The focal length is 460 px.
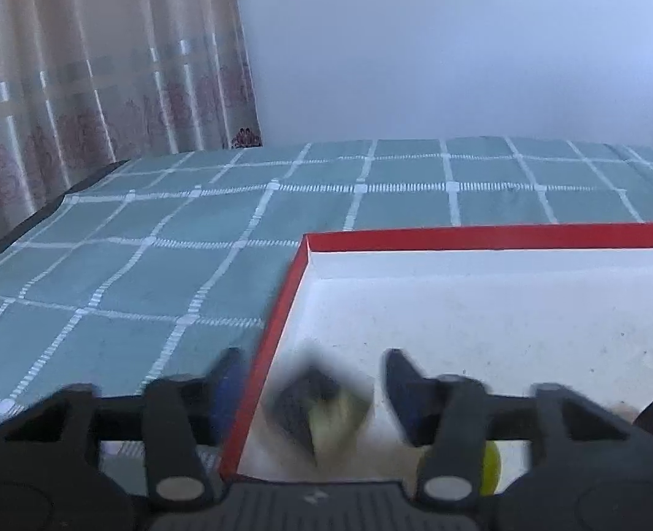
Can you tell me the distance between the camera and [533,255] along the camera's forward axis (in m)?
0.29

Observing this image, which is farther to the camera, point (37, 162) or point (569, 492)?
point (37, 162)

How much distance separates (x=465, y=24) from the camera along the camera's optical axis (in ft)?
3.00

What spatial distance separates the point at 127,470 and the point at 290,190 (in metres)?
0.33

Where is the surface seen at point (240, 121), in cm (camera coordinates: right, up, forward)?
(-25.3, 42.3, 128.9)

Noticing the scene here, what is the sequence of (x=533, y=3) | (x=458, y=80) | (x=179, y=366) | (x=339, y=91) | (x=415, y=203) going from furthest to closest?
(x=339, y=91)
(x=458, y=80)
(x=533, y=3)
(x=415, y=203)
(x=179, y=366)

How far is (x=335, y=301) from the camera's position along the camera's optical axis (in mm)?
293

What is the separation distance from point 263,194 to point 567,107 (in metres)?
0.82

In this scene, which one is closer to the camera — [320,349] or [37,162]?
[320,349]

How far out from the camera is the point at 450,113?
1041 mm

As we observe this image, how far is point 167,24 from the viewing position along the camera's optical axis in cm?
100.2

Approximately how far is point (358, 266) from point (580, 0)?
2.991 feet

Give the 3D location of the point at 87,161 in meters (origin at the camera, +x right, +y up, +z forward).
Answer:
(-0.515, 0.221, 0.873)

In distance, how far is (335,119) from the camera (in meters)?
1.18

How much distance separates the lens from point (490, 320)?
0.26 meters

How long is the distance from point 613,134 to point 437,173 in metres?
0.72

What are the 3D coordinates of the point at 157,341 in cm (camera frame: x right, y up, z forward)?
(-10.7, -4.9, 27.5)

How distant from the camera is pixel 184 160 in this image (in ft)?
2.04

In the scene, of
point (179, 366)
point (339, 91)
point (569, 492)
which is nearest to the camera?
point (569, 492)

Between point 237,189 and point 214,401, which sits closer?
point 214,401

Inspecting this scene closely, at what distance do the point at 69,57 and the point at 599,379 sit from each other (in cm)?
98.1

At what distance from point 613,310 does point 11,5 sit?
40.18 inches

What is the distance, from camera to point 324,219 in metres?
0.40
